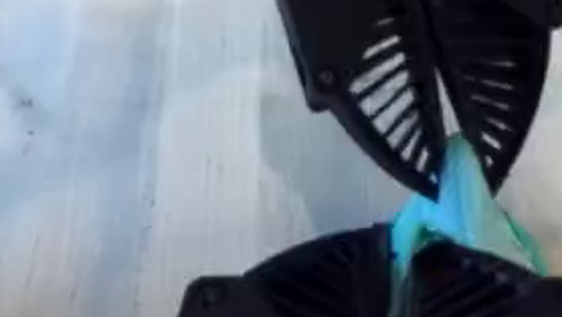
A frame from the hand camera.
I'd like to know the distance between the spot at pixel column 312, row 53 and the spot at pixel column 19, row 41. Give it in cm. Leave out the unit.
21.7
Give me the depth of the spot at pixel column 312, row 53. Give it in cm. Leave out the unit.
22.1
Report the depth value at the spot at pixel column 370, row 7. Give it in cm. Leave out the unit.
22.1
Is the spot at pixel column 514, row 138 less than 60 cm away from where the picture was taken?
Yes.
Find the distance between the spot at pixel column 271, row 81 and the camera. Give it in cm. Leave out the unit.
36.8
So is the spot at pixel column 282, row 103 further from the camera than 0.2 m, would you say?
Yes.
